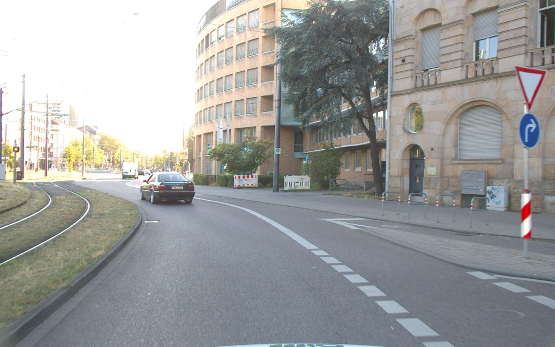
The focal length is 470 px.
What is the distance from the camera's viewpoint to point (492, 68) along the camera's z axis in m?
20.1

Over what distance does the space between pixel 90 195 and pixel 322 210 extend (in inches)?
520

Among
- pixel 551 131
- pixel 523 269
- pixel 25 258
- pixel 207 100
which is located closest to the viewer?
pixel 523 269

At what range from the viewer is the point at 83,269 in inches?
260

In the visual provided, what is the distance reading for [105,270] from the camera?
23.4 feet

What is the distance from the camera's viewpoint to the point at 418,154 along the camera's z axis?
2578cm

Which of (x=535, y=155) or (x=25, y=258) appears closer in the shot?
(x=25, y=258)

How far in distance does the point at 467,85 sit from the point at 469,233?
1031 cm

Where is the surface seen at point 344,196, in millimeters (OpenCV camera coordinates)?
(3654, 1430, 27491)

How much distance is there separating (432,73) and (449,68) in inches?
38.2

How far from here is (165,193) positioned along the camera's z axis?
2029cm

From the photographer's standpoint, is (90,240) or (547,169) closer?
(90,240)

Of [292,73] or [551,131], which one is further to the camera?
[292,73]

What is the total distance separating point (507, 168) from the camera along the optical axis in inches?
773

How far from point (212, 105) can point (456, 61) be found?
49.6 metres

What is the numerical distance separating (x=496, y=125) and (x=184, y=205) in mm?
13965

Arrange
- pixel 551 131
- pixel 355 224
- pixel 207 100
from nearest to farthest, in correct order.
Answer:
pixel 355 224 < pixel 551 131 < pixel 207 100

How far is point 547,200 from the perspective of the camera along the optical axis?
18.2 m

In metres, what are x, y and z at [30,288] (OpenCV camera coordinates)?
(-2.95, 1.32, 5.48)

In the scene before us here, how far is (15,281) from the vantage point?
19.8 ft

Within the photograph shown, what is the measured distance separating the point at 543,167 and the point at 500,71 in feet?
14.1

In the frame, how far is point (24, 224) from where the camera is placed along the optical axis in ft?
38.9

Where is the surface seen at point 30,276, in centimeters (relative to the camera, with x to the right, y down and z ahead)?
(-339, 135, 630)
